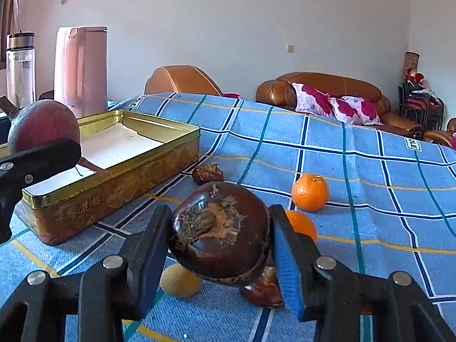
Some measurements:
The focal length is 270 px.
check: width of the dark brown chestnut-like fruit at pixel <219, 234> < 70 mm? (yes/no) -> yes
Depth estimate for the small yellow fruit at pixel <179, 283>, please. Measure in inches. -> Roughly 6.4 in.
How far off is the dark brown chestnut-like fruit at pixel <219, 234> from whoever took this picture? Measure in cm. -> Around 9.6 cm.
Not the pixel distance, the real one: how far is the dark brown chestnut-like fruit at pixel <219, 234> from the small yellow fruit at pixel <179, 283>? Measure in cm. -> It comes to 9.5 cm.
